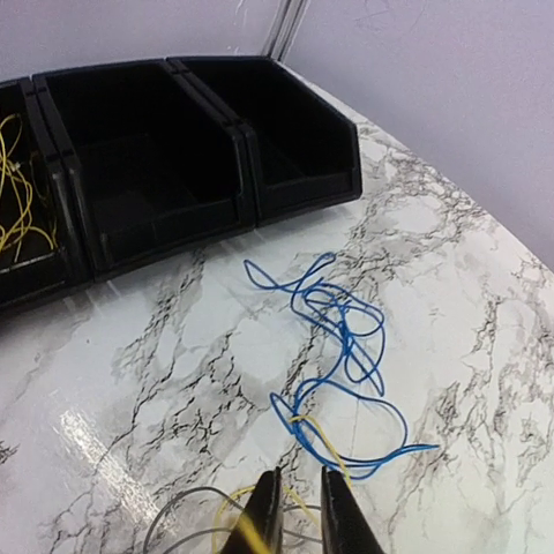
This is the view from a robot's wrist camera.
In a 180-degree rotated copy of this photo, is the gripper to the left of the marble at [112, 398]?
yes
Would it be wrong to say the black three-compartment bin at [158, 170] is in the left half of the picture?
no
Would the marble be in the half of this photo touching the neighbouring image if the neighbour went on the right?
no
